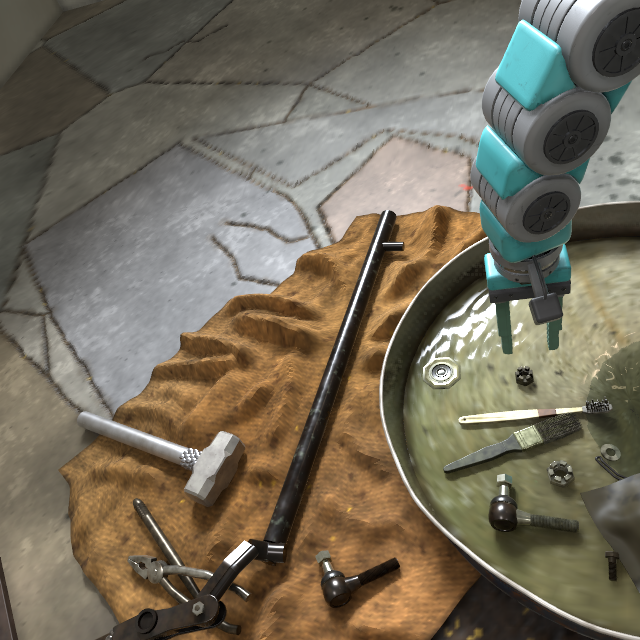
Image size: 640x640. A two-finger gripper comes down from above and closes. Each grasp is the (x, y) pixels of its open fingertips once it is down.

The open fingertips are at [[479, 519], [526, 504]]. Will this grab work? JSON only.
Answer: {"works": true}

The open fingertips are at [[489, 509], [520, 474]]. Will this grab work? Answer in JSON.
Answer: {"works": false, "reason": "finger_hits_object"}

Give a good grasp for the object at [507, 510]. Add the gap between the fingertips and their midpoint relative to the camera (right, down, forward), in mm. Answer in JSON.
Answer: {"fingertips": [[531, 506], [535, 538]], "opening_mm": 36, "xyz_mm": [238, 226, 674]}

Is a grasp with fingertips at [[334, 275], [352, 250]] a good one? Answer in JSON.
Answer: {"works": false, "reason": "slips"}

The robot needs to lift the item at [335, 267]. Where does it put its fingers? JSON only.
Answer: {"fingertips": [[316, 276], [340, 248]]}

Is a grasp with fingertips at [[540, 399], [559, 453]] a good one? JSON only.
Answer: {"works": true}

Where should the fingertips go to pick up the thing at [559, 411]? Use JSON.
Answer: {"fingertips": [[521, 462], [528, 401]]}

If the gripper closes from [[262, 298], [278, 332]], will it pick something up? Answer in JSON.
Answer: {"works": false, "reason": "finger_hits_object"}

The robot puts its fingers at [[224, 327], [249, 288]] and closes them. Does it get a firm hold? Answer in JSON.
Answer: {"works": false, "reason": "off_balance"}

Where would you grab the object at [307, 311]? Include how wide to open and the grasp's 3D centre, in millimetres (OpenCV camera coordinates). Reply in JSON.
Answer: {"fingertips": [[257, 334], [285, 293]], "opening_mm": 90, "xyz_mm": [-80, -11, 1002]}

